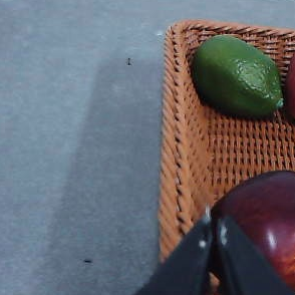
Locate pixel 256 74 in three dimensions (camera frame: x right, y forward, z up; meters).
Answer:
(0.083, 0.340, 0.056)

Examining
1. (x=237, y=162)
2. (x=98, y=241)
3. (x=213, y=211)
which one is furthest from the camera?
(x=237, y=162)

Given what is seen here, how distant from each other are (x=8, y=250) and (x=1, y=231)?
0.016 meters

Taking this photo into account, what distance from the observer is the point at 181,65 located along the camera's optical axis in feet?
1.056

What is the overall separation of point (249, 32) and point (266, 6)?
0.964 ft

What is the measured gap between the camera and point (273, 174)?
22.1cm

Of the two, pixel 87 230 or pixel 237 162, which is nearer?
pixel 87 230

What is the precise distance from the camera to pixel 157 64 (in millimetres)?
465

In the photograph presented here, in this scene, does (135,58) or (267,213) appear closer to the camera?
(267,213)

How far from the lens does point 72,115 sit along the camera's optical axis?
1.241 ft

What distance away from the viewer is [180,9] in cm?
60.4

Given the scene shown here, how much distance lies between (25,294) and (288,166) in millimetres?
188

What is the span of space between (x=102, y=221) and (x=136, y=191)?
0.033 metres

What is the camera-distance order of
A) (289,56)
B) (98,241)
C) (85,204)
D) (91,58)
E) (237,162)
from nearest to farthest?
(98,241)
(85,204)
(237,162)
(289,56)
(91,58)

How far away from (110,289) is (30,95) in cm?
20.6

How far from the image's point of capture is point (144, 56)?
1.563 ft

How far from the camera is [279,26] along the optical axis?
587 mm

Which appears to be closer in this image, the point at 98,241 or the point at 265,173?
the point at 265,173

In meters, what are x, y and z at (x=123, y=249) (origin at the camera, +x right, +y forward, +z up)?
(-0.013, 0.271, -0.058)

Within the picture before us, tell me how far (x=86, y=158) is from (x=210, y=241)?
0.768 feet

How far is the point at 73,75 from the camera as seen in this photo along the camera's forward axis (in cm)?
43.3

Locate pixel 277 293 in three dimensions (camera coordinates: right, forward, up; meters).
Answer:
(0.024, 0.084, -0.027)

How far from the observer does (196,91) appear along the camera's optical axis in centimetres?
37.6
